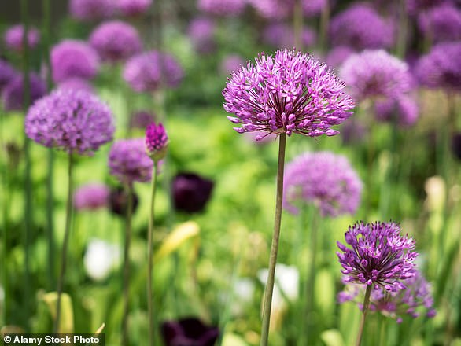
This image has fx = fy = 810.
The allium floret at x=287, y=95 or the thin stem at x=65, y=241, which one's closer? the allium floret
